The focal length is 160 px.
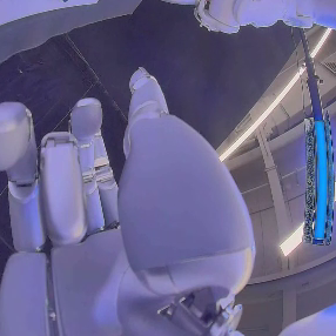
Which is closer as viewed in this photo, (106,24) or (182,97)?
(106,24)

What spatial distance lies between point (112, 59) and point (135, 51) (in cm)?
13.9

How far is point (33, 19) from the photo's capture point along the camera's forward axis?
14.8cm

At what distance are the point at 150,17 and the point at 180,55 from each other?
0.229 m

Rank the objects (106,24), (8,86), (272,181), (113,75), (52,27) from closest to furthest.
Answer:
(52,27), (8,86), (106,24), (113,75), (272,181)

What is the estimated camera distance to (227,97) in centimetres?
93.0

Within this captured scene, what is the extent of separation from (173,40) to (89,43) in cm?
46.2

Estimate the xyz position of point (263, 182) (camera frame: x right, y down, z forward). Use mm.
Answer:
(1611, 244, 2497)

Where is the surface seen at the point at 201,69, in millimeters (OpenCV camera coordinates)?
(205, -432, 829)

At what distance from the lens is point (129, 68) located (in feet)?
2.589

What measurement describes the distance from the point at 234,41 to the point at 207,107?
358 millimetres

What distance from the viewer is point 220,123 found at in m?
1.042

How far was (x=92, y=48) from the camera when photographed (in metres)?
0.695

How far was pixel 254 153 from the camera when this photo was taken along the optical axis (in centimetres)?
287.4

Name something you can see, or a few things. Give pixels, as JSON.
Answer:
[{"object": "empty palm", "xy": [87, 283]}]

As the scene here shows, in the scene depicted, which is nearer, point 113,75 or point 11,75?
point 11,75

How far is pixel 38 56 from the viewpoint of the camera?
1.676 feet

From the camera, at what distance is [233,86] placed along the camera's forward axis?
0.890 meters
